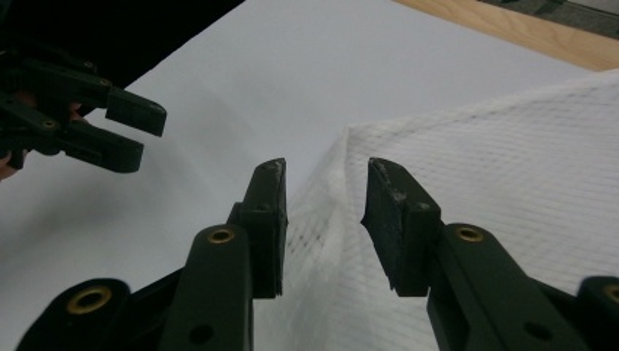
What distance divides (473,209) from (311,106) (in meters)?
0.163

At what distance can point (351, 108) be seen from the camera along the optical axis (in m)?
0.281

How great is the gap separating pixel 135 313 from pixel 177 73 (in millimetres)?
379

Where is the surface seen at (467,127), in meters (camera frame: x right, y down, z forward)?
(0.120, -0.036, 0.239)

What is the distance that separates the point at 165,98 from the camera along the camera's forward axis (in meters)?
0.362

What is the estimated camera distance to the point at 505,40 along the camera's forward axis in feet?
0.913

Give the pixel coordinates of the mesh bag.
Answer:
(510, 168)

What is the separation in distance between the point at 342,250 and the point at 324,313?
0.135ft

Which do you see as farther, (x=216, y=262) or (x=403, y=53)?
(x=403, y=53)

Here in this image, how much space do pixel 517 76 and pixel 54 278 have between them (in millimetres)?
417

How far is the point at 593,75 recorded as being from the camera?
23.1cm

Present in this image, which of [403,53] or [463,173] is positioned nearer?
[463,173]

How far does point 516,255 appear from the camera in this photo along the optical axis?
7.36 inches

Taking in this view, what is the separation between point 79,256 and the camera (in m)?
0.273

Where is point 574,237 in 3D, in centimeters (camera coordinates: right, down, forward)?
(15.5, 3.6, 18.4)

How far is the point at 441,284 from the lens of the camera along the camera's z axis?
0.071 m

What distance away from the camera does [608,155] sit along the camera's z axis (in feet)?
0.663

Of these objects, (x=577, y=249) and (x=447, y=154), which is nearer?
(x=577, y=249)
